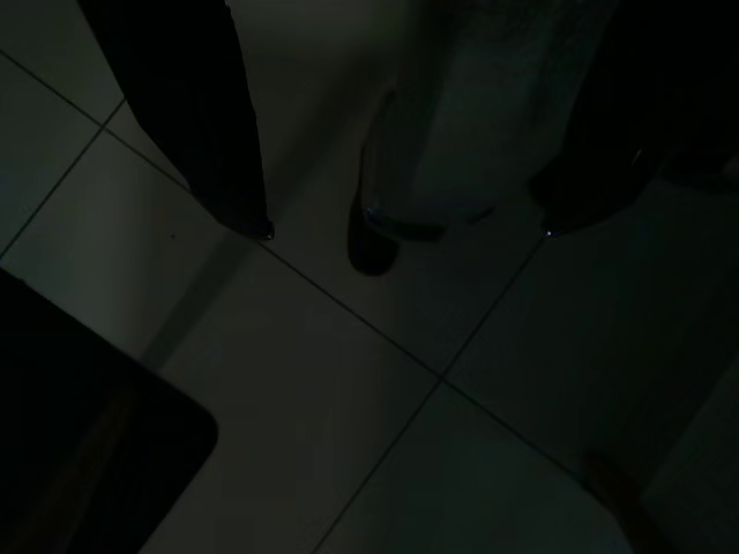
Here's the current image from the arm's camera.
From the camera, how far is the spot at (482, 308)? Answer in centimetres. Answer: I'd estimate 64.3 cm.
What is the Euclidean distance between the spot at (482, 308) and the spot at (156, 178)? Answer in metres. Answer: Somewhere around 0.478 m.
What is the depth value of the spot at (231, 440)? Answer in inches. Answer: 24.9 in from the camera.
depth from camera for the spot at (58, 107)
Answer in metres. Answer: 0.608 m.
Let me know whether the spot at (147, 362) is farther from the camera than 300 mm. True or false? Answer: true
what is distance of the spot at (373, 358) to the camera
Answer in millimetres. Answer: Around 638 mm.
